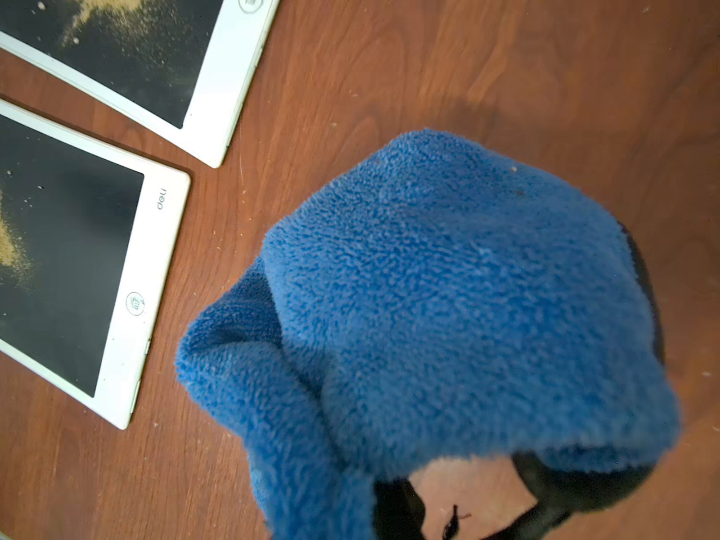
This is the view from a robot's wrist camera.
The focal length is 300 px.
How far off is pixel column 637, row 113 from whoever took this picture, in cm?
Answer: about 12.5 centimetres
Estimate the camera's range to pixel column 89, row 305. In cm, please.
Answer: about 17.8 centimetres
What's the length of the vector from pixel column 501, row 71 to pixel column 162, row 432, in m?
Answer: about 0.252 metres
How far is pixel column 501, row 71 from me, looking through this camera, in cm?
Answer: about 13.2 centimetres
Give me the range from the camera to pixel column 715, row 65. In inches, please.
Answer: about 4.7 inches
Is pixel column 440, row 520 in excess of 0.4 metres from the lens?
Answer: no
